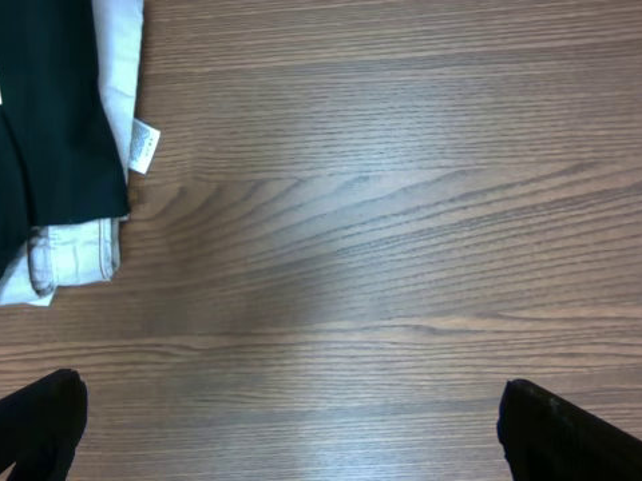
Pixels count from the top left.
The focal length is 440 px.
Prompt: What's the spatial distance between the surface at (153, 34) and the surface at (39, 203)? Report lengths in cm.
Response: 16.8 cm

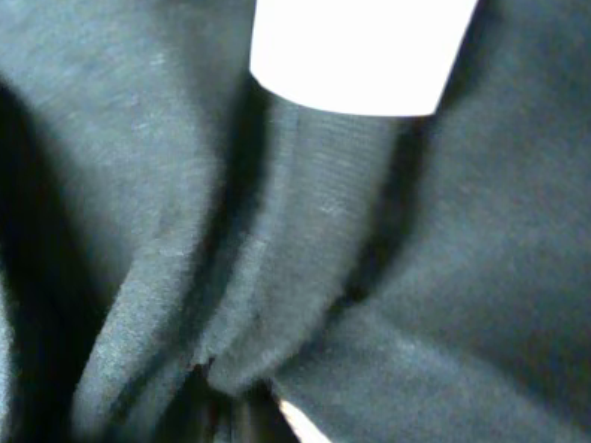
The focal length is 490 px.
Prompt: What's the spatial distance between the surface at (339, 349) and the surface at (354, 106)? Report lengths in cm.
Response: 4.3 cm

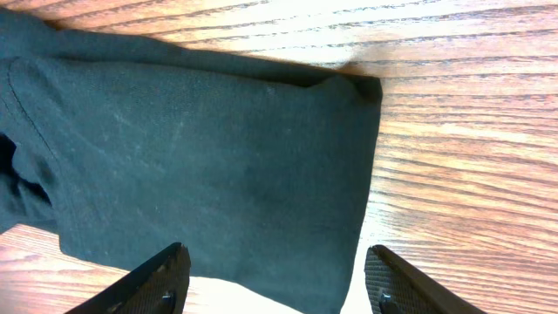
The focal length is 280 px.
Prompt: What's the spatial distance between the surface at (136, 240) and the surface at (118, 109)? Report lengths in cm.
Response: 9.6 cm

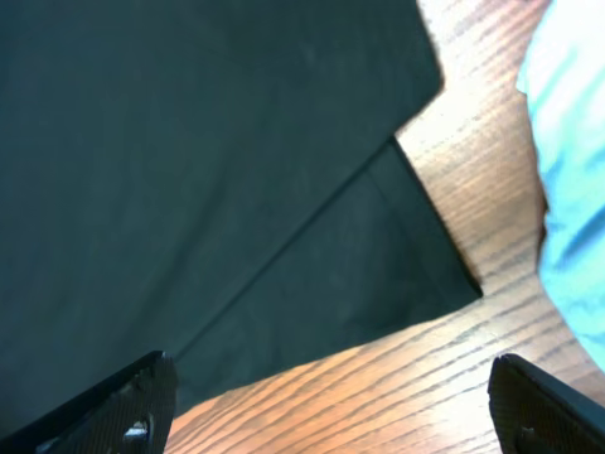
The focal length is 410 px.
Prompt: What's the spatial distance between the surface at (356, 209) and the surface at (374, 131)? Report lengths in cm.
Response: 4.2 cm

